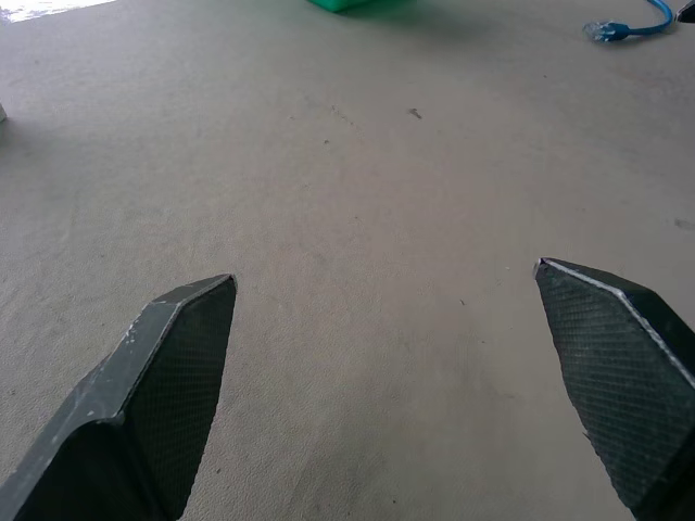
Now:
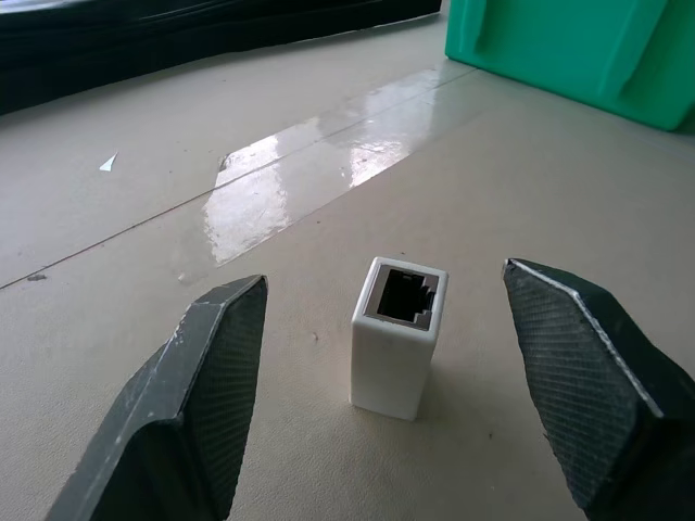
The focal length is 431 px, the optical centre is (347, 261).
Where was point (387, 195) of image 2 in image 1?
[44, 32]
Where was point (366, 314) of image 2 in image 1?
moved
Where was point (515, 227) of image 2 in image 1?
[144, 60]
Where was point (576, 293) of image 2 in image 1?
on the gripper
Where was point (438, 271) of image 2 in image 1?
moved
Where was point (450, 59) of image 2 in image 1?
out of view
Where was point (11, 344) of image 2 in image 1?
out of view
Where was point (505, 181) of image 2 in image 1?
[164, 34]
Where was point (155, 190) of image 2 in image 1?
out of view
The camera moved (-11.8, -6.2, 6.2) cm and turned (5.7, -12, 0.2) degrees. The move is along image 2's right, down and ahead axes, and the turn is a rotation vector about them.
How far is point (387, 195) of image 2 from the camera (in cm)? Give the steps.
Same point in image 1: (44, 32)
Lens distortion: small
Without the rotation = (44, 32) rotated by (-5.7, 12, -0.2) degrees = (172, 106)
Parallax in x = 172 − 387 = -215 px
Pixels from centre = 172 − 347 = -175 px
Depth = (focal length × move right − pixels from centre × move ahead) / parallax = (431 × (-11.8) − (-175) × 6.2) / (-215) = (-5085.8 − (-1085)) / (-215) = -4000.8 / (-215) = 18.6 cm
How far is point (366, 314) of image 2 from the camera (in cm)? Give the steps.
Same point in image 1: it moved, so can't triangulate
Depth by eye ≈ 8.9 cm
